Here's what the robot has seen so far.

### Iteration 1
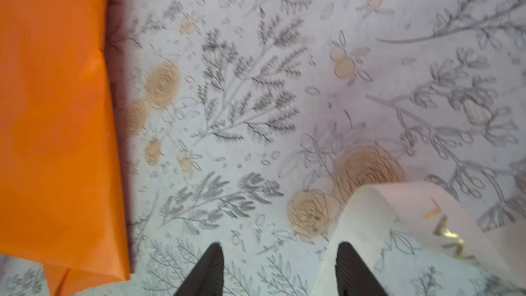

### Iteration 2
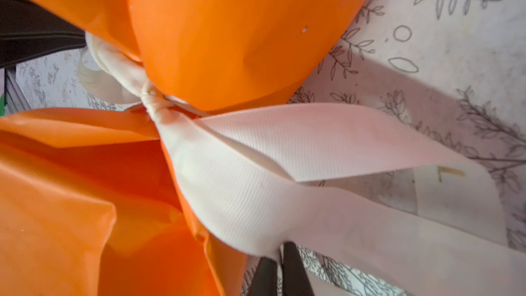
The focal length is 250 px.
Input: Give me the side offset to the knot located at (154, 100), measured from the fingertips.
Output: Best guess: 44 millimeters to the left.
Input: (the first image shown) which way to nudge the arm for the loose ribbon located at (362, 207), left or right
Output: Pretty sure it's right.
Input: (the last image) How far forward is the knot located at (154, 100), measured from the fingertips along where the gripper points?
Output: 21 millimeters more.
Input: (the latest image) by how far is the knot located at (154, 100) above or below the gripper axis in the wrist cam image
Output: Go 52 millimeters up.
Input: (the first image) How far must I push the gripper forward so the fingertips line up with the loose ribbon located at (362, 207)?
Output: About 43 millimeters.
